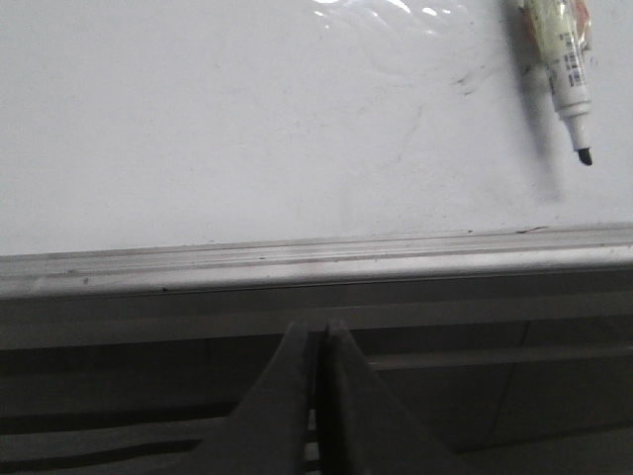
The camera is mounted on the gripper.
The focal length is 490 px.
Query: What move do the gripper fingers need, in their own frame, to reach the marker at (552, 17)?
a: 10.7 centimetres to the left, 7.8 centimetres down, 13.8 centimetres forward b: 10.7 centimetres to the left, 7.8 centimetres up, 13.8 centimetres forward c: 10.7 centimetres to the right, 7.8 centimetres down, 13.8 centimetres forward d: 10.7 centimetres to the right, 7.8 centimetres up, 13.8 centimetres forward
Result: d
